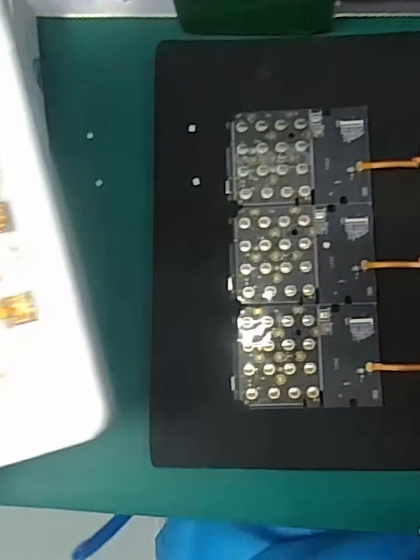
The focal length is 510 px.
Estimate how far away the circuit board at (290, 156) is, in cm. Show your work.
Edge pixels: (227, 159), (369, 154)
Real span ≈ 8.0 cm
Span in pixels = √((369 - 227)² + (159 - 154)²) = 142 px
Distance from the camera = focal length × real span / span in pixels = 510 × 8.0 / 142 = 28.7 cm
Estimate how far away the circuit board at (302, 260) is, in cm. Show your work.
Edge pixels: (229, 253), (374, 253)
Real span ≈ 8.1 cm
Span in pixels = 374 - 229 = 145 px
Distance from the camera = focal length × real span / span in pixels = 510 × 8.1 / 145 = 28.5 cm
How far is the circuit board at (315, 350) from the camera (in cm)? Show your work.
Edge pixels: (233, 356), (379, 356)
Real span ≈ 8.0 cm
Span in pixels = 379 - 233 = 146 px
Distance from the camera = focal length × real span / span in pixels = 510 × 8.0 / 146 = 27.9 cm
